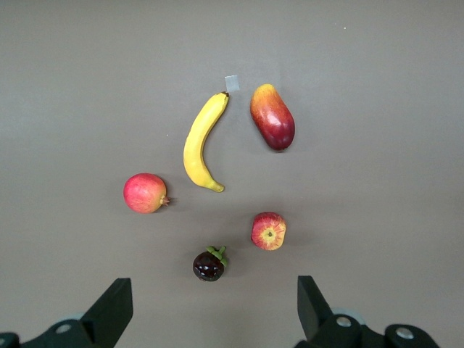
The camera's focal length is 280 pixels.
If this photo were flipped vertically, top to bottom, would the pomegranate at (145, 193) be on the right or left side of the apple at (270, 230)?
a: right
b: left

b: left

If the image were flipped so that up becomes down, which side of the pomegranate at (145, 193) would the oblong red-yellow fruit at (272, 117) be on, right or left?
a: left
b: right

b: right

Going to the banana at (201, 141) and then back again, does the gripper move leftward first, in the camera's view?
a: no
b: yes

b: yes

